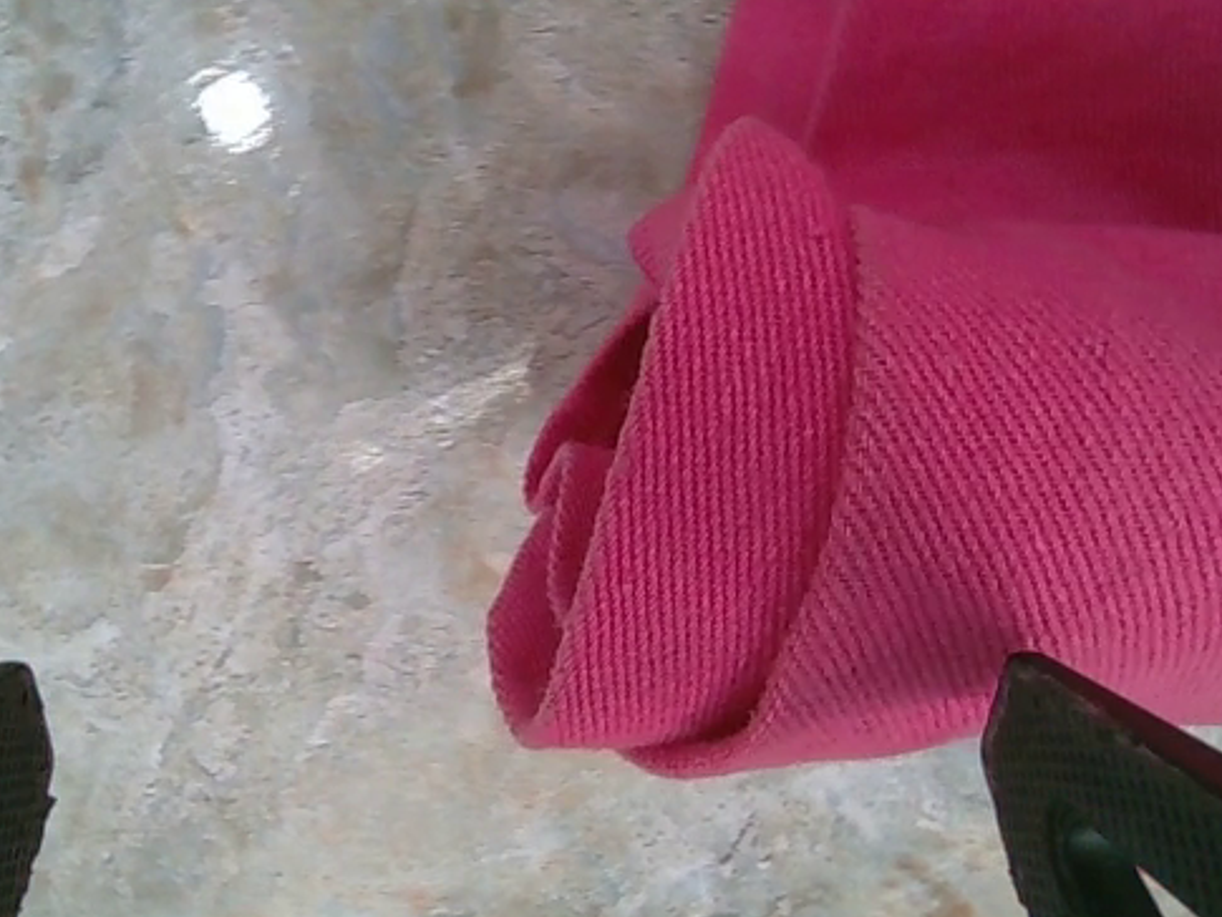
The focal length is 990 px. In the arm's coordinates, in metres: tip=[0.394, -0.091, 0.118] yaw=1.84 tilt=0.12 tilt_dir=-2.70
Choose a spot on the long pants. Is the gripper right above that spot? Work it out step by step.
Long pants: at (757, 492)
Where the gripper would land: (525, 348)
Gap right in the image ≈ 0.025 m
Gap up in the image ≈ 0.018 m (measured parallel to the ground, though from here the point appears below the landing spot)
Image right, in the arm's axes = (cos(yaw), sin(yaw)) = (cos(1.84), sin(1.84)) = (-0.266, 0.964)
Image up, in the arm's axes = (-sin(yaw), cos(yaw)) = (-0.964, -0.266)
Move = gap right × image right + gap up × image up = 0.025 × (-0.266, 0.964) + 0.018 × (-0.964, -0.266) = (-0.024, 0.019) m
New position = tip + move = (0.394, -0.091) + (-0.024, 0.019) = (0.370, -0.072) m
Length of the move = √((-0.024)² + 0.019²) = 0.031 m
Lined up (within 0.02 m)? 0.031 ≥ 0.02, so no
